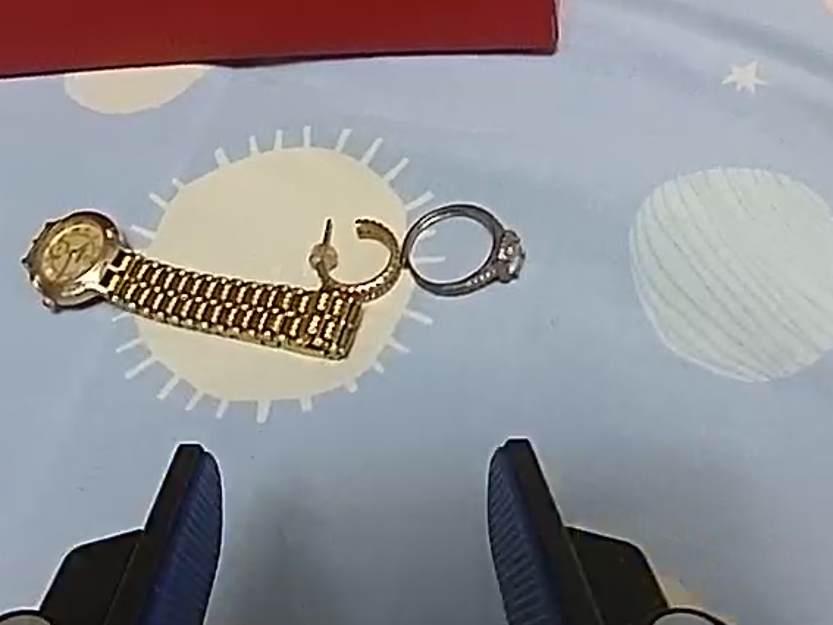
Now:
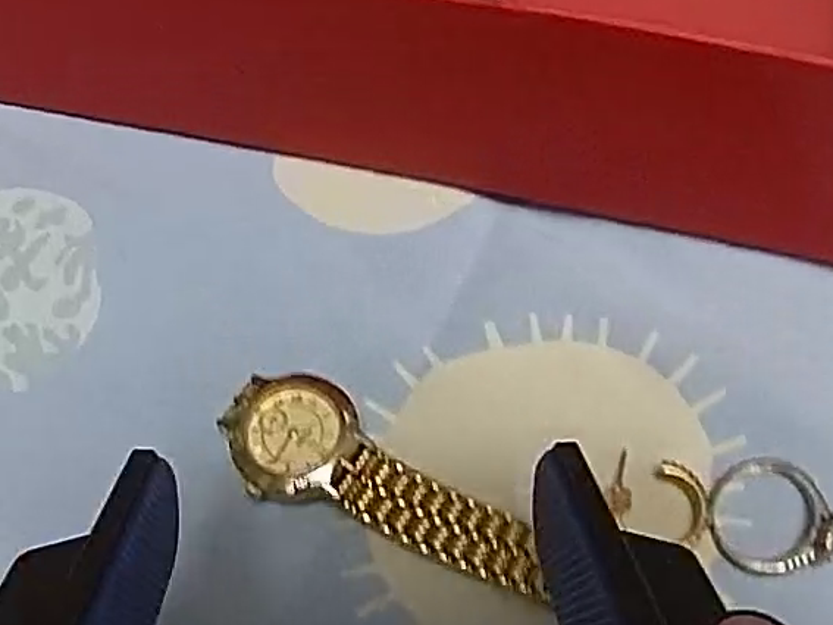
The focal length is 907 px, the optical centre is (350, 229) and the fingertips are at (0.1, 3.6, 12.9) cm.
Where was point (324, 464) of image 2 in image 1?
[93, 269]
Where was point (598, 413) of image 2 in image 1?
[306, 196]
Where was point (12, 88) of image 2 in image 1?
out of view
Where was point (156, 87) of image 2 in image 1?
out of view
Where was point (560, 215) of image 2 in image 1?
[282, 64]
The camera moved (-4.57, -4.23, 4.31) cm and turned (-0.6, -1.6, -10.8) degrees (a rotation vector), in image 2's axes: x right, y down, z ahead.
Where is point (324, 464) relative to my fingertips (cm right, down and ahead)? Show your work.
Match in image 1: (93, 269)
Lens distortion: small
Without the rotation = (93, 269) rotated by (0.6, 1.6, 10.8) degrees = (118, 213)
Disparity in y = 213 − 464 = -251 px
Pixels from centre = 213 − 229 = -16 px
Depth = (focal length × move down − pixels from centre × move ahead) ÷ disparity = (907 × (-4.23) − (-16) × 4.31) ÷ (-251) = (-3836.61 − (-68.96)) ÷ (-251) = -3767.65 ÷ (-251) = 15.0 cm
Right of the camera = (x − centre x) × depth ÷ focal length = (324 − 350) × 15.0 ÷ 907 = -0.4 cm
Down from the camera = (y − centre y) × depth ÷ focal length = (464 − 229) × 15.0 ÷ 907 = 3.9 cm
From the fingertips = (right, down, depth) − fingertips = (-0.4, 3.9, 15.0) − (0.1, 3.6, 12.9) = (-0.5, 0.3, 2.1) cm
Is that point where the fingertips would close? no
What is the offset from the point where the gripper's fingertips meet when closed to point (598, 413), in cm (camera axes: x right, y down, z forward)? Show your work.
Match in image 1: (306, 196)
Lens distortion: small
Without the rotation = (306, 196) rotated by (0.6, 1.6, 10.8) degrees = (339, 181)
Disparity in x = 339 − 598 = -259 px
Pixels from centre = 339 − 350 = -11 px
Depth = (focal length × move right − pixels from centre × move ahead) ÷ disparity = (907 × (-4.57) − (-11) × 4.31) ÷ (-259) = (-4144.99 − (-47.41)) ÷ (-259) = -4097.58 ÷ (-259) = 15.8 cm
Right of the camera ≈ 4.5 cm
Down from the camera ≈ 3.4 cm
From the fingertips = (right, down, depth) − fingertips = (4.5, 3.4, 15.8) − (0.1, 3.6, 12.9) = (4.4, -0.2, 2.9) cm
Is that point where the fingertips would close? no
